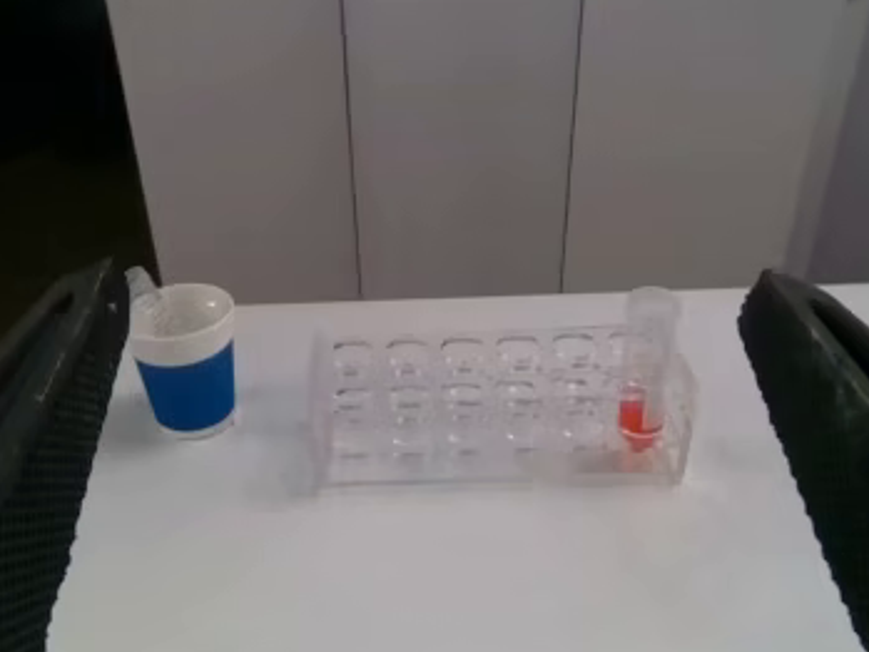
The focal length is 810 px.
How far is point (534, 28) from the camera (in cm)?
134.1
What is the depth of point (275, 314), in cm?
72.7
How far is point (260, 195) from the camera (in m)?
1.41
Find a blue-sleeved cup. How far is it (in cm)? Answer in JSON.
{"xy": [183, 359], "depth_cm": 53.7}
